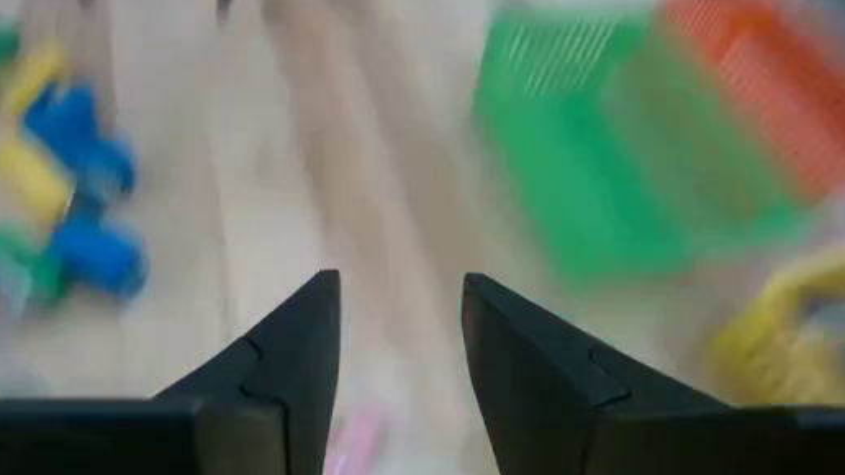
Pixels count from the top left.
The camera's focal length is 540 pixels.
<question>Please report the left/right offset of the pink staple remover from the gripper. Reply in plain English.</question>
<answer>0.013 metres to the left, more or less.</answer>
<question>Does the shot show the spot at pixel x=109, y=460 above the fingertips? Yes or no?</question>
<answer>No.</answer>
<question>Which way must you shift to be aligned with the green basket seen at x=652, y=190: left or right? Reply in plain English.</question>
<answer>I'd say right.</answer>
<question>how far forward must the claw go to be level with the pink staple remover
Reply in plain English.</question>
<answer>Still 0.059 metres.</answer>
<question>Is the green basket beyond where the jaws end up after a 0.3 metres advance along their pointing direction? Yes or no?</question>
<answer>no</answer>
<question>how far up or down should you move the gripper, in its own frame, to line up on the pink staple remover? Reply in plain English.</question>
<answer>0.112 metres down in the wrist view.</answer>
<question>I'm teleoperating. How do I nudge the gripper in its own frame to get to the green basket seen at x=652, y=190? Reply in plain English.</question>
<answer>Move the gripper 0.165 metres to the right, 0.047 metres down and 0.199 metres forward.</answer>
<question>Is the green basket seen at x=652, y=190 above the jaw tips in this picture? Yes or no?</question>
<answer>Yes.</answer>
